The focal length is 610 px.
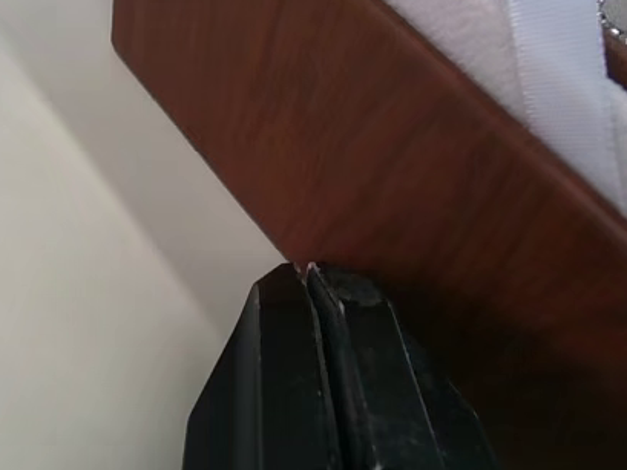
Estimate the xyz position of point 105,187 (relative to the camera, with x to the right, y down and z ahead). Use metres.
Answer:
(-0.036, -0.008, 0.101)

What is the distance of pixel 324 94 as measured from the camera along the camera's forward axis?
79 mm

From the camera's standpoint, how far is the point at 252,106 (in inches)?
3.61

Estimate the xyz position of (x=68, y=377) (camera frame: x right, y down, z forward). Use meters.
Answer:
(-0.035, 0.021, 0.084)

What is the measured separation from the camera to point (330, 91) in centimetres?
7.8

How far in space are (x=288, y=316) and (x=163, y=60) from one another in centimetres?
5.7

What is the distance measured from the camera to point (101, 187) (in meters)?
0.100

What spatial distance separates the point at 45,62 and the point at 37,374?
6.0cm

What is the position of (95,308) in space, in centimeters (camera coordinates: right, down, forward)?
(-3.3, 1.1, 9.0)

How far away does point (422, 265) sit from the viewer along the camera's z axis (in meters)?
0.080

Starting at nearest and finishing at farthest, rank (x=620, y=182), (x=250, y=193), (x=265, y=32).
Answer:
1. (x=620, y=182)
2. (x=265, y=32)
3. (x=250, y=193)

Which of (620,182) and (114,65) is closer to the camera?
(620,182)

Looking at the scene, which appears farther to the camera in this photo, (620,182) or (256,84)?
(256,84)

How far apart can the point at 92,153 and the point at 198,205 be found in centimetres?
2.1

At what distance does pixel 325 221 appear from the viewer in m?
0.091

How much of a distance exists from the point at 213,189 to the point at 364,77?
43 millimetres

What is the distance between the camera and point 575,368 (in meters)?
0.072

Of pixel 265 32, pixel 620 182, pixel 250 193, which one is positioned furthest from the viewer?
pixel 250 193

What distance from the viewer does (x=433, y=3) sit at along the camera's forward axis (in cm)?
6.6

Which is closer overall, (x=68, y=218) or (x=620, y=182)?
(x=620, y=182)

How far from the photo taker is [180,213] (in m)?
0.103

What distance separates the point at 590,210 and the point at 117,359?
0.214 ft

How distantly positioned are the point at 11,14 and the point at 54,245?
52 mm
